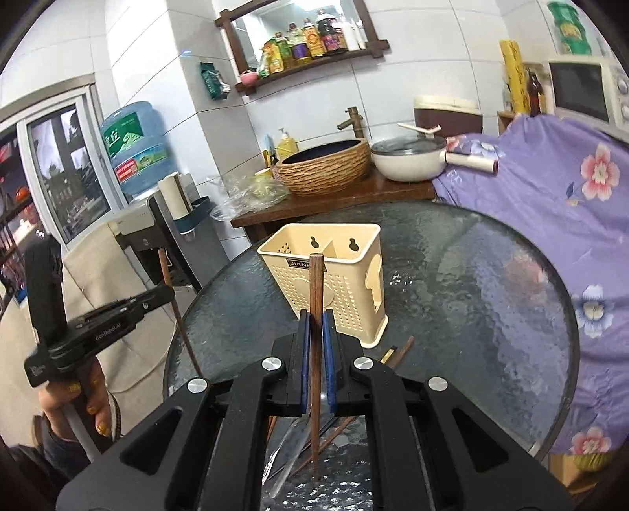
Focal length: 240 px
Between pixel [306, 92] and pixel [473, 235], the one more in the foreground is pixel [473, 235].
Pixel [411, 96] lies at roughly 35.1 inches from the camera.
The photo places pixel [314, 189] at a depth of 33.9 inches.
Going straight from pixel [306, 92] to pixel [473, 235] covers 39.8 inches.
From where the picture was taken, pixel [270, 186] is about 37.6 inches away.
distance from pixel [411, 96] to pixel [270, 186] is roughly 31.0 inches
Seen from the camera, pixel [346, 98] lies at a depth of 38.6 inches.
